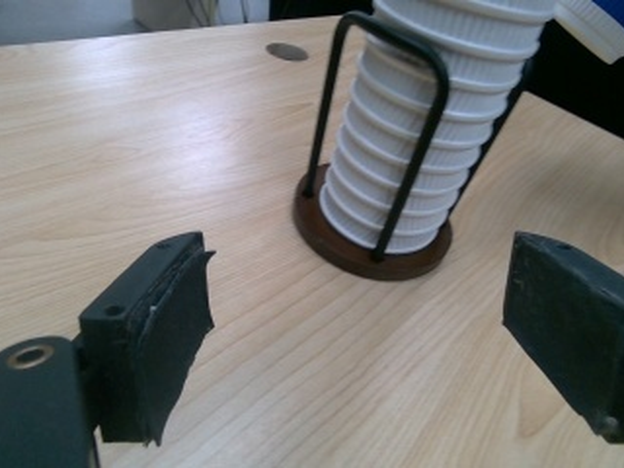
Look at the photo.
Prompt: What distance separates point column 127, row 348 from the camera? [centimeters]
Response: 6.5 centimeters.

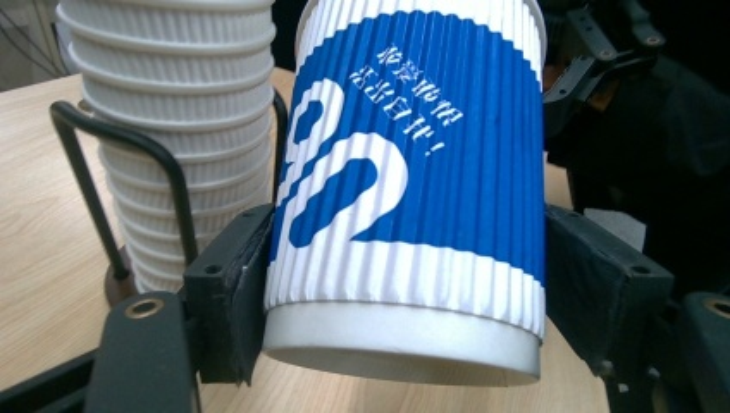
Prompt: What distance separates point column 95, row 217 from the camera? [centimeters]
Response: 19.6 centimeters.

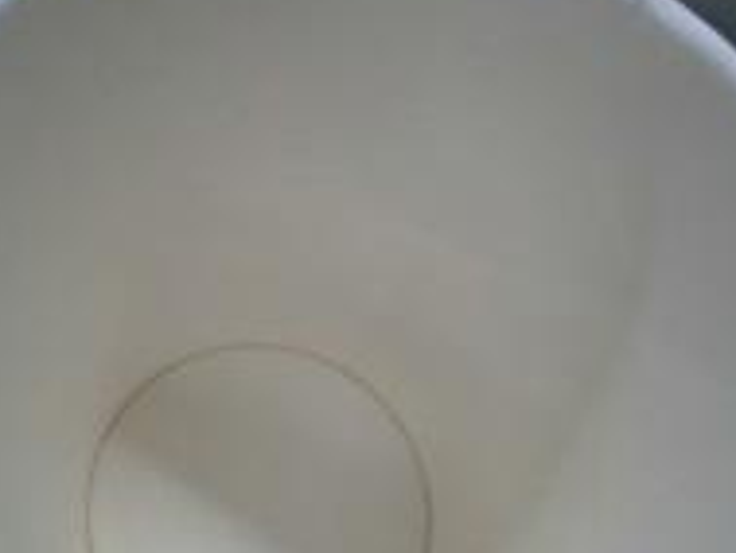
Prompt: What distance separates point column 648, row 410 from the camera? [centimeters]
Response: 8.1 centimeters.

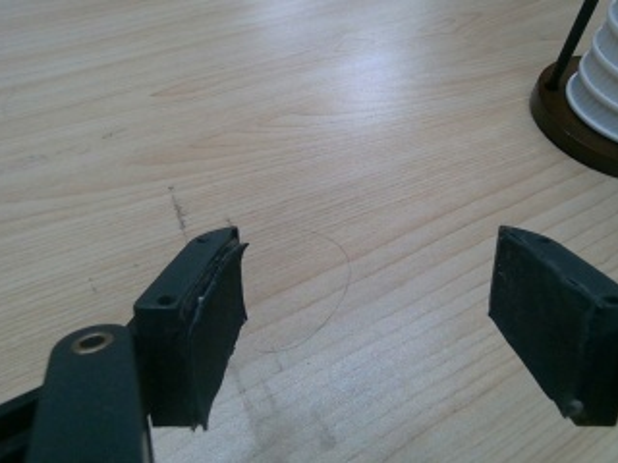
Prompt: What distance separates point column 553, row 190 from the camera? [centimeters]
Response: 21.3 centimeters.

